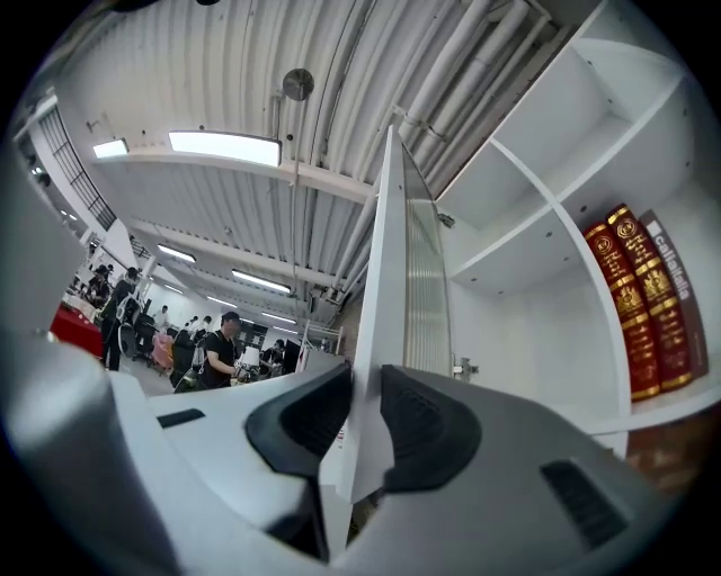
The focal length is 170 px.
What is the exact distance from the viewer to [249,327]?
13.000 ft

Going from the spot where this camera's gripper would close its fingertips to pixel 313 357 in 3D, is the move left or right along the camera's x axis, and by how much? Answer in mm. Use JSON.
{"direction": "left", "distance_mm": 646}

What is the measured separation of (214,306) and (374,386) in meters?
5.681

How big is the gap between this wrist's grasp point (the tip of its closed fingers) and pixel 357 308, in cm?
252.9

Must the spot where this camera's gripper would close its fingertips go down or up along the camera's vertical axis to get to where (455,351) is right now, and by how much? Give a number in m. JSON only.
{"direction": "down", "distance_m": 0.085}

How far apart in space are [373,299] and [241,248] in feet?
11.939

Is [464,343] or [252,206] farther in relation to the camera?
[252,206]

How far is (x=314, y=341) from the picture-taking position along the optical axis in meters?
3.179

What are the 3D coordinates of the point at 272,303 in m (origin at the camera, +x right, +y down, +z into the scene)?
(-2.259, 0.482, 3.896)

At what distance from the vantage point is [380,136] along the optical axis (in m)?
1.122

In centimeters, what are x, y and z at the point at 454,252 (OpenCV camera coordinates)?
(26.0, -8.9, 45.1)

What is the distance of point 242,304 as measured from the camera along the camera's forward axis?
3884 millimetres

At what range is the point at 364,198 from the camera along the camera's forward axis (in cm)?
146.2

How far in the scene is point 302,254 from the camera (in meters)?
2.807

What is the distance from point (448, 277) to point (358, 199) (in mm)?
1354

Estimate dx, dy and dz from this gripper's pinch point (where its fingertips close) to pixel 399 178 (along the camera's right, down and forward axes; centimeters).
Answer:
(5.3, -18.9, 9.0)

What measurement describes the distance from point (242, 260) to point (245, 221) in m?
1.009

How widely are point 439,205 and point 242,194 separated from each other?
2.324 meters

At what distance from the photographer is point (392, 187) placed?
175 mm

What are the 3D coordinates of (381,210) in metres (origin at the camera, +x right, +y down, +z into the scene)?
(0.017, -0.070, 0.155)

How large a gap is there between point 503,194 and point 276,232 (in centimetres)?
266.6

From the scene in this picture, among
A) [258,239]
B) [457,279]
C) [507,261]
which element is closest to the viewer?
[507,261]

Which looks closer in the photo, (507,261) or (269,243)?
(507,261)

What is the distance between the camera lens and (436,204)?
540mm

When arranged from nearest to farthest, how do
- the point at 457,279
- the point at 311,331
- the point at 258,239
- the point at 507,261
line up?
the point at 507,261 → the point at 457,279 → the point at 258,239 → the point at 311,331

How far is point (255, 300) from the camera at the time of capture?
3899 millimetres
